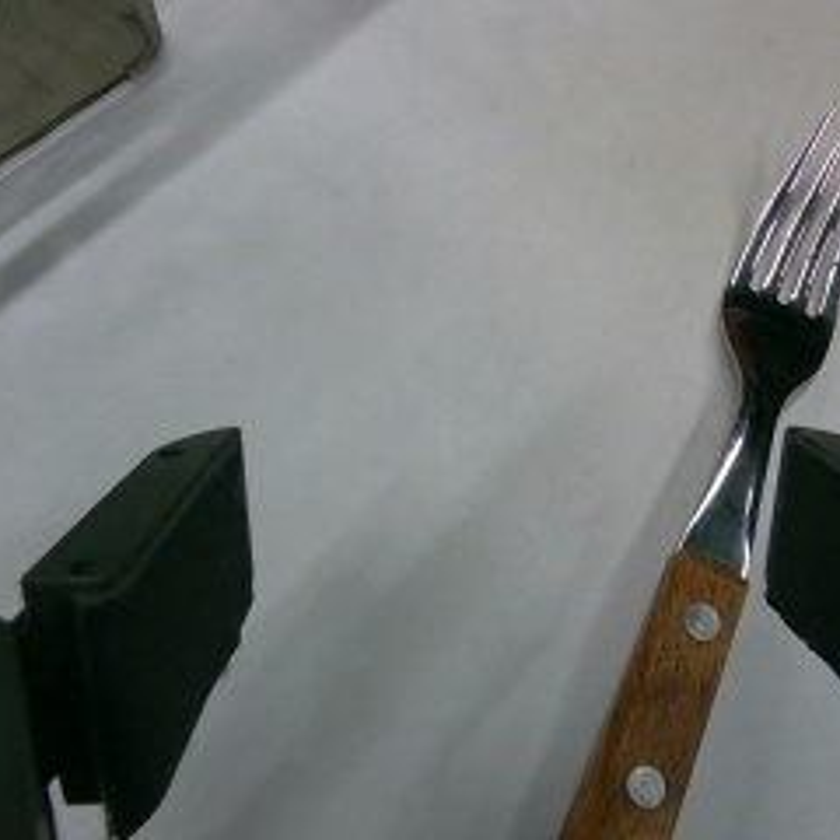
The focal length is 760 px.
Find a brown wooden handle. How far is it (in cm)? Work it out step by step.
Location: (642, 764)
Opposite edges: (619, 692), (704, 725)
Apparent span = √((704 − 619)² + (725 − 692)²) = 91 px
Real span ≈ 1.4 cm
Distance from the camera = focal length × real span ÷ apparent span = 760 × 1.4 ÷ 91 = 11.7 cm
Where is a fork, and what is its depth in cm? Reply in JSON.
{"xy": [785, 288], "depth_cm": 16.5}
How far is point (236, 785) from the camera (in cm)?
11.8
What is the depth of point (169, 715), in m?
0.07
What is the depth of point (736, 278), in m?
0.17
